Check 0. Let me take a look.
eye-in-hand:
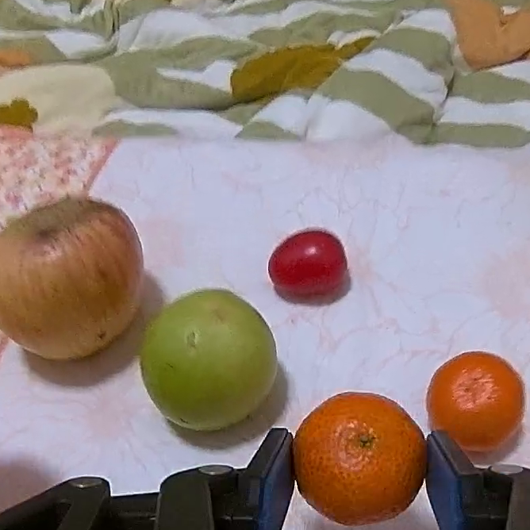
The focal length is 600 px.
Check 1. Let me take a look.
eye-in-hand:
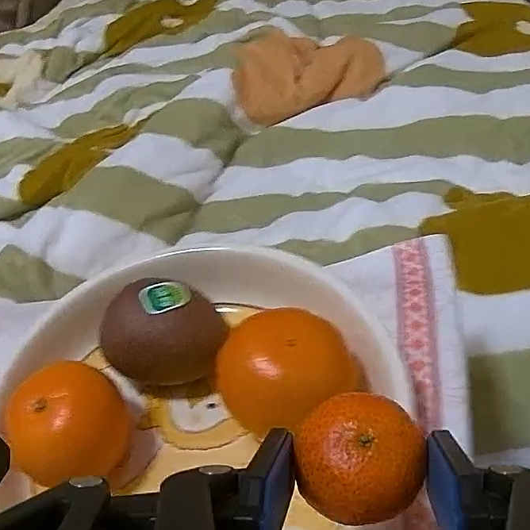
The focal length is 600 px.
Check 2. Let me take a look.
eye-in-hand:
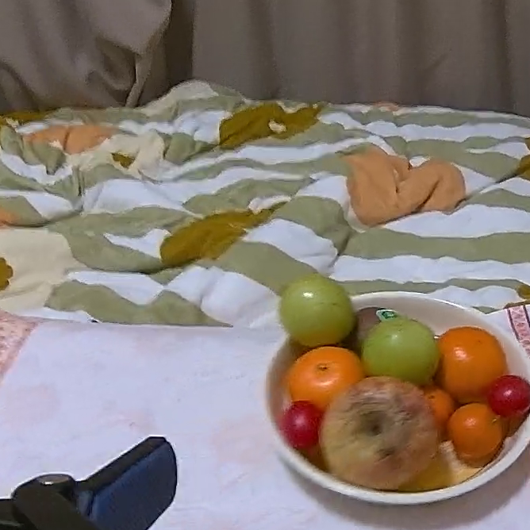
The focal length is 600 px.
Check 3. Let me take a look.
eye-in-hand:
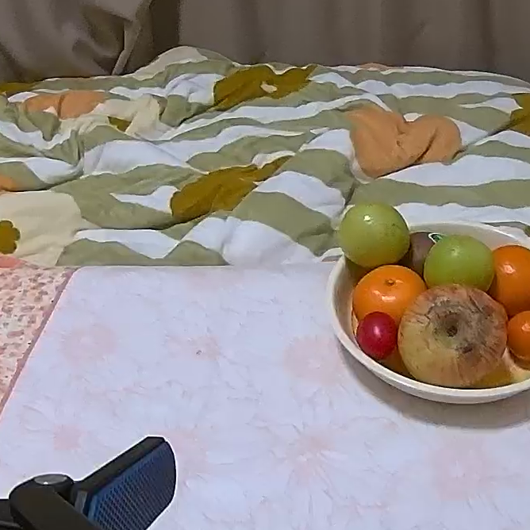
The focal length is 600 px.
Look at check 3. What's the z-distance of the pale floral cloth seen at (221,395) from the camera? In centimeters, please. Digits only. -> 42.2
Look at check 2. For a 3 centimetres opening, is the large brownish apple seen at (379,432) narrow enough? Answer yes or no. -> No
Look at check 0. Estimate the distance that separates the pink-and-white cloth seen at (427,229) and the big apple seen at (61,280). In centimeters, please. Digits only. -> 17.9
